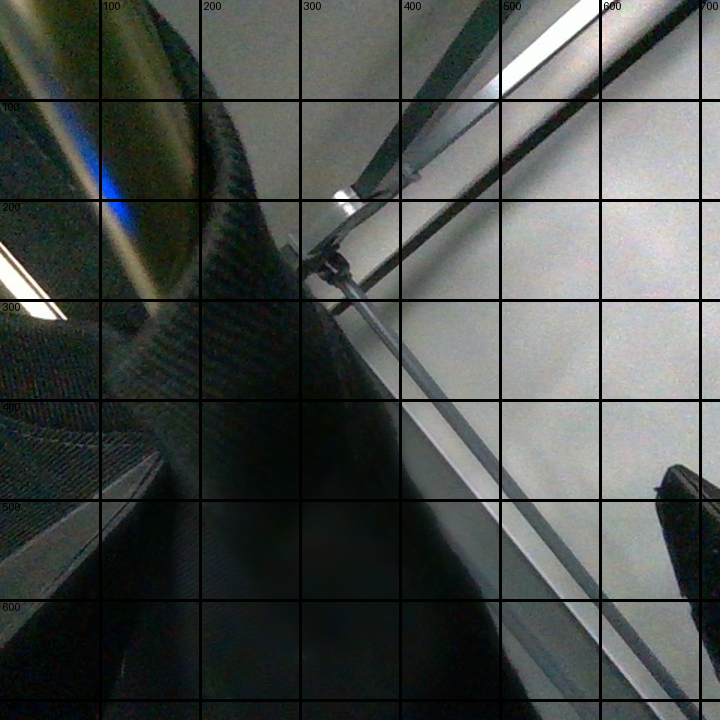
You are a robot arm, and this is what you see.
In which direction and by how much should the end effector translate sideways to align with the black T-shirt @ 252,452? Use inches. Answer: 0.8 inches to the left
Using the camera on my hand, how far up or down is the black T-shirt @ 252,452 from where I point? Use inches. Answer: 1.0 inches up
